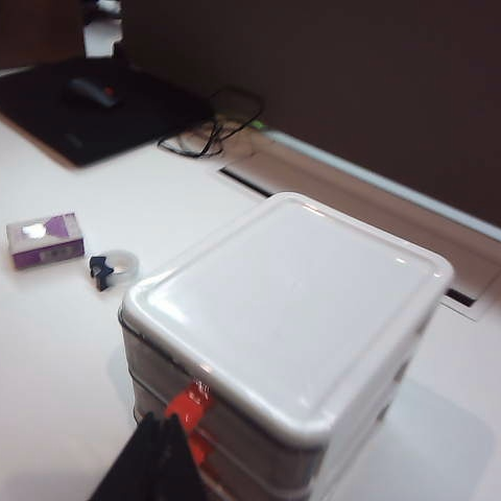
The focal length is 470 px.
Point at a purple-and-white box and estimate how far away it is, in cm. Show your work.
Position in the image: (42, 240)
Endpoints: (10, 247), (80, 233)
Span in pixels = sqrt((80 - 10)^2 + (247 - 233)^2) = 71 px
Actual span ≈ 7.8 cm
Distance = focal length * actual span / span in pixels = 470 * 7.8 / 71 = 51.6 cm
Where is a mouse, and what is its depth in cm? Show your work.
Position in the image: (84, 89)
Endpoints: (65, 85), (118, 98)
Span in pixels = sqrt((118 - 65)^2 + (98 - 85)^2) = 55 px
Actual span ≈ 10.8 cm
Distance = focal length * actual span / span in pixels = 470 * 10.8 / 55 = 92.3 cm
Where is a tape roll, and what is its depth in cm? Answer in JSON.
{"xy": [112, 266], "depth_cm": 54.8}
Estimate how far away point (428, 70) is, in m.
0.520
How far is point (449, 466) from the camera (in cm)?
35.0
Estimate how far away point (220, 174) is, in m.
0.744
